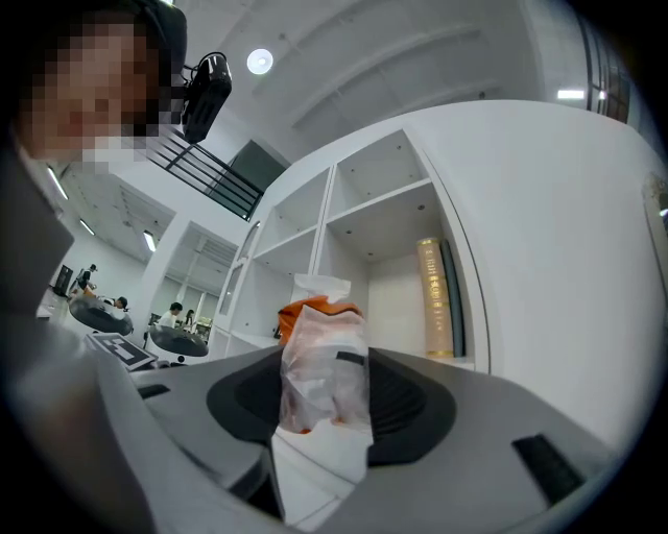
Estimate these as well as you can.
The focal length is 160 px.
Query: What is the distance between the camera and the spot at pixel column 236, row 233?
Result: 2.02 metres
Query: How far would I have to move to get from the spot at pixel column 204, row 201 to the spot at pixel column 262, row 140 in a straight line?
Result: 2.00 metres
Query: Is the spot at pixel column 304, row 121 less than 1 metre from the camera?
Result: Nope
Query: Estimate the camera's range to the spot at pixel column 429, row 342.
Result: 0.22 metres
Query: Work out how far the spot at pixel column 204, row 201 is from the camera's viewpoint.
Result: 1.69 metres
